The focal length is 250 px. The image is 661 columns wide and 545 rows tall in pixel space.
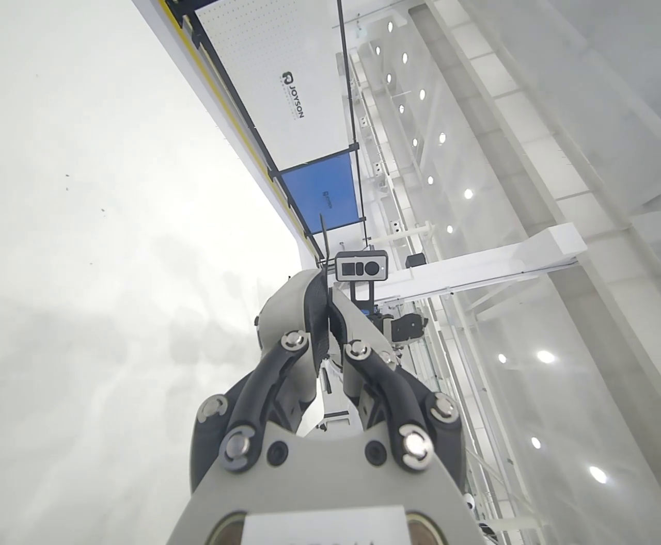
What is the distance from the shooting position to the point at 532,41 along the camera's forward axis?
10.311 feet

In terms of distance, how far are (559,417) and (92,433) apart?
5353 mm

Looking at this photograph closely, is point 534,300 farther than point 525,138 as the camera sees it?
Yes

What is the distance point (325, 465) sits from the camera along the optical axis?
2.38 inches

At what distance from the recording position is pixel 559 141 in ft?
10.550

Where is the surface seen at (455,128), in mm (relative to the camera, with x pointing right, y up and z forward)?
(2528, 3162, 4580)

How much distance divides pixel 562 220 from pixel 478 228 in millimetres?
1337

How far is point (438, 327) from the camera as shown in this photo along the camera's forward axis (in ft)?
18.839

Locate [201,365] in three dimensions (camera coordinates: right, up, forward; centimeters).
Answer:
(-14.4, -8.8, 26.2)

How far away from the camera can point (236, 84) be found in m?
1.779

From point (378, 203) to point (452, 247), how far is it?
2.006 metres

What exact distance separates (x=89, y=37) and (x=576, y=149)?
4.907 metres

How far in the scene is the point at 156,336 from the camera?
8.51 inches

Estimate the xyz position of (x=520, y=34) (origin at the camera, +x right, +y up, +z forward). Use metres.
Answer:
(2.841, 3.740, 3.252)

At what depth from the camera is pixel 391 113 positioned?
5701mm

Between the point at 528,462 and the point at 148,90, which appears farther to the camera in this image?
the point at 528,462

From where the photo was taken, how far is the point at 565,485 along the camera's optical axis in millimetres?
3389

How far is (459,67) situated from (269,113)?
176.84 inches

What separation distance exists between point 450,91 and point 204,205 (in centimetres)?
594.3

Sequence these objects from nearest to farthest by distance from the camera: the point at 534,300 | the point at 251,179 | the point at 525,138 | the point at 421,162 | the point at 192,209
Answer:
the point at 192,209 → the point at 251,179 → the point at 525,138 → the point at 534,300 → the point at 421,162

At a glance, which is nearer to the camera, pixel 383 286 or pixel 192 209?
pixel 192 209

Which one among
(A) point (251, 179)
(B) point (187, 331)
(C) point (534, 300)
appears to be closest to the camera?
(B) point (187, 331)

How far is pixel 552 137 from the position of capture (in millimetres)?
3313
